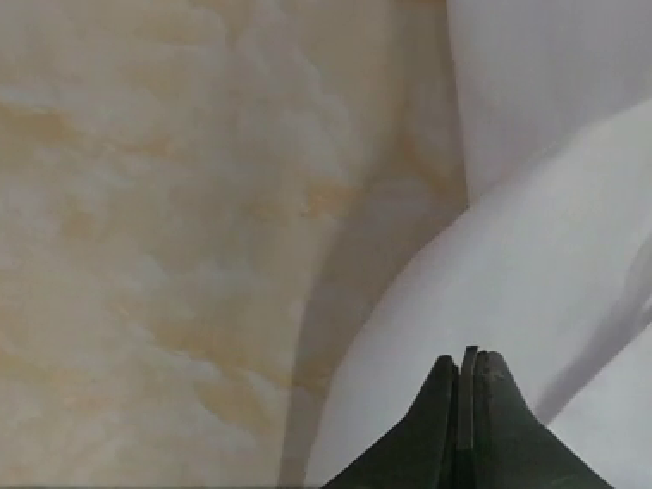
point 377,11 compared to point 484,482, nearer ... Point 484,482
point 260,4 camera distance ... 242 millimetres
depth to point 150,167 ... 246 millimetres
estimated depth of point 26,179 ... 247 millimetres
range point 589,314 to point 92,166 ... 160 millimetres
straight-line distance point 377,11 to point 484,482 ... 189 millimetres
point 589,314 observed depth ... 220 millimetres
